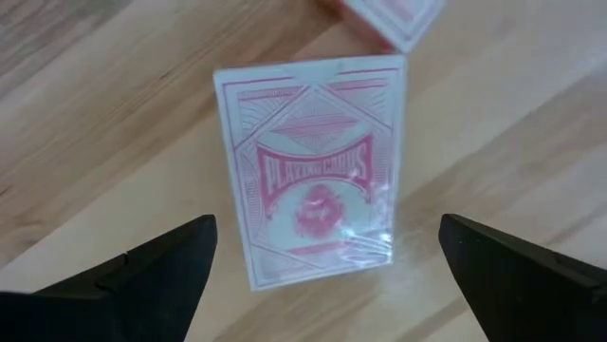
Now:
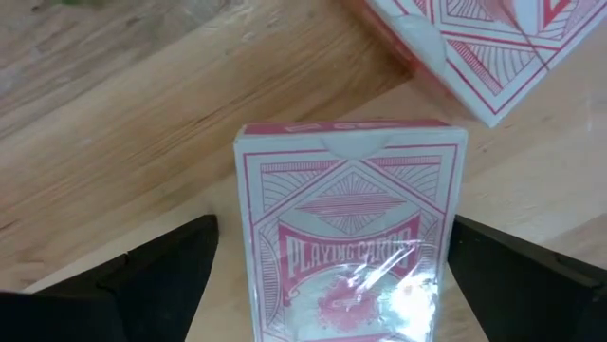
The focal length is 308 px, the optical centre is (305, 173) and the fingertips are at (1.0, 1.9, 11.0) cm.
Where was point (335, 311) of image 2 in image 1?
[309, 221]
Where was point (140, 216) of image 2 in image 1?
[125, 167]
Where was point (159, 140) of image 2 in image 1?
[128, 99]
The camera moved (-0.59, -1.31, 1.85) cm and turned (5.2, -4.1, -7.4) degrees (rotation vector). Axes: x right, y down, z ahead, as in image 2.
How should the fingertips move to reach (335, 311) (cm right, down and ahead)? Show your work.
Same point in image 1: (309, 221)
Lens distortion: small
With the camera's turn undone = (309, 221) rotated by (-5.2, 4.1, 7.4) degrees = (323, 252)
Disparity in y = 252 − 311 = -59 px
Pixels from centre = 252 − 173 = 79 px
Depth = (focal length × move down − pixels from centre × move ahead) ÷ disparity = (308 × (-1.31) − 79 × 1.85) ÷ (-59) = (-403.48 − 146.15) ÷ (-59) = -549.63 ÷ (-59) = 9.3 cm
Right of the camera = (x − centre x) × depth ÷ focal length = (335 − 305) × 9.3 ÷ 308 = 0.9 cm
Down from the camera = (y − centre y) × depth ÷ focal length = (311 − 173) × 9.3 ÷ 308 = 4.2 cm
Offset = (right, down, depth) − fingertips = (0.9, 4.2, 9.3) − (1.0, 1.9, 11.0) = (-0.1, 2.3, -1.7) cm
Would the fingertips close on that exact spot? maybe
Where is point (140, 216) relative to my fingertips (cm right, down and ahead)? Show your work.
Same point in image 1: (125, 167)
Lens distortion: small
With the camera's turn undone = (125, 167) rotated by (-5.2, 4.1, 7.4) degrees = (154, 174)
Disparity in y = 174 − 216 = -42 px
Pixels from centre = 174 − 173 = 1 px
Depth = (focal length × move down − pixels from centre × move ahead) ÷ disparity = (308 × (-1.31) − 1 × 1.85) ÷ (-42) = (-403.48 − 1.85) ÷ (-42) = -405.33 ÷ (-42) = 9.7 cm
Right of the camera = (x − centre x) × depth ÷ focal length = (140 − 305) × 9.7 ÷ 308 = -5.2 cm
Down from the camera = (y − centre y) × depth ÷ focal length = (216 − 173) × 9.7 ÷ 308 = 1.4 cm
Offset = (right, down, depth) − fingertips = (-5.2, 1.4, 9.7) − (1.0, 1.9, 11.0) = (-6.2, -0.5, -1.3) cm
Would the fingertips close on that exact spot? no
